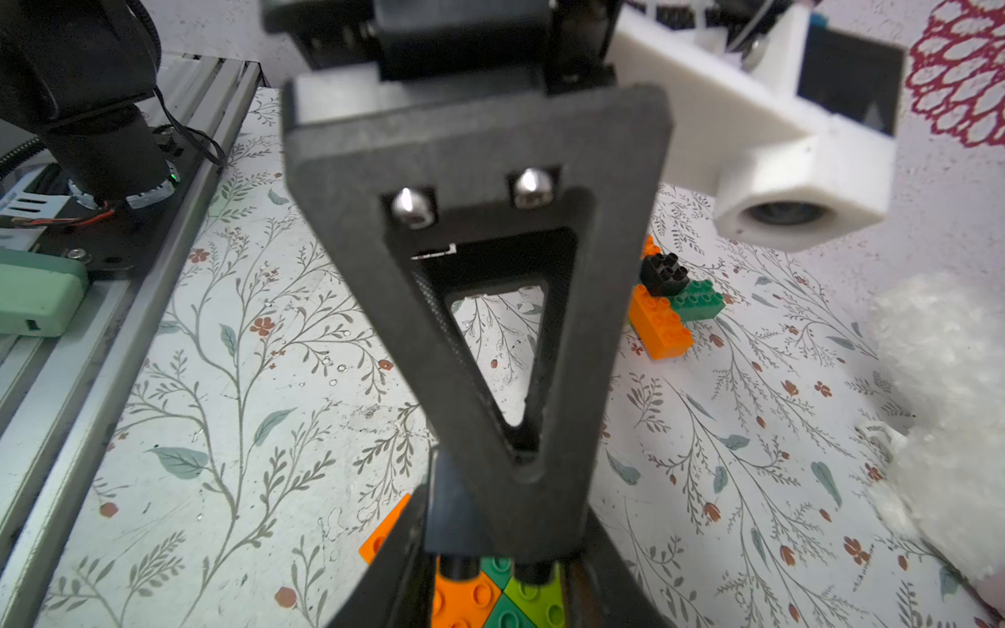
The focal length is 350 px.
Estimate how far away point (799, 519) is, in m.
0.27
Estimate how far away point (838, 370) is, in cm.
37.7
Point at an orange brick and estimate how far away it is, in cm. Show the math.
Location: (665, 336)
Edges: (638, 335), (673, 311)
Apparent size = √((673 − 638)² + (335 − 311)²) = 42 px
Physical size ≈ 3.7 cm
Depth = focal length × physical size / apparent size = 350 × 3.7 / 42 = 30.8 cm
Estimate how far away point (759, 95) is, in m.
0.08
